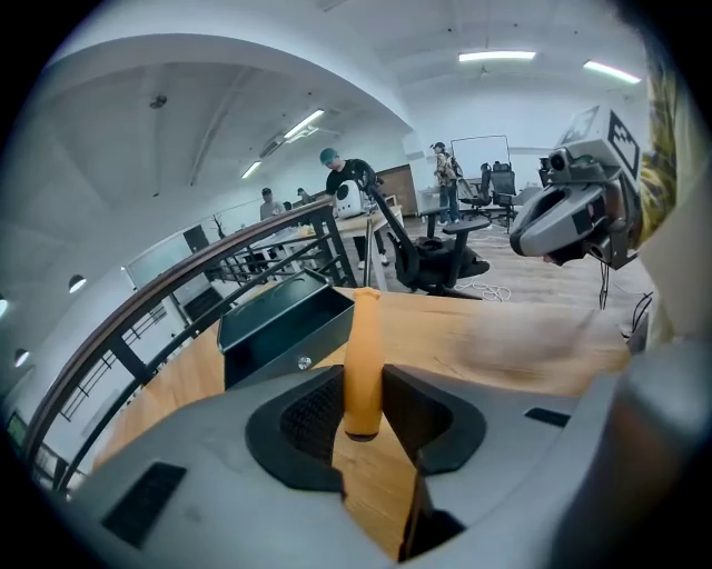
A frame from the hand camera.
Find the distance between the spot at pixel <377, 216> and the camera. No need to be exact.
Roughly 56 inches
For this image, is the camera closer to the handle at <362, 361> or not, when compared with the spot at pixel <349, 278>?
Yep
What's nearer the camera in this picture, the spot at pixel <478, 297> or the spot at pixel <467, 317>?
The spot at pixel <467, 317>
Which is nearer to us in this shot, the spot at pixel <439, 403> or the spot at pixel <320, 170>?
The spot at pixel <439, 403>
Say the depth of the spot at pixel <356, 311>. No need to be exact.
Roughly 4 inches
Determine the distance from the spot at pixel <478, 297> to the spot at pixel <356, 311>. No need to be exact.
Roughly 57 inches
